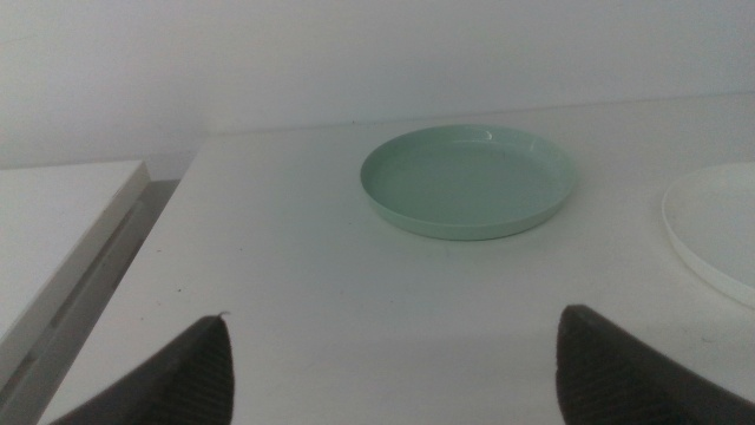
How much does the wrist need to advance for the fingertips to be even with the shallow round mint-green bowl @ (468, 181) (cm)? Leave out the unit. 35.8
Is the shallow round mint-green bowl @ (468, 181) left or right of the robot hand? right
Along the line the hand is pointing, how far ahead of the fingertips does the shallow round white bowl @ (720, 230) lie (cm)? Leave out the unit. 24.9
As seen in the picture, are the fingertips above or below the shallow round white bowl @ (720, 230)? below
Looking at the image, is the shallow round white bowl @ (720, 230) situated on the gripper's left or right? right
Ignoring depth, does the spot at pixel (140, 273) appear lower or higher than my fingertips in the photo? higher
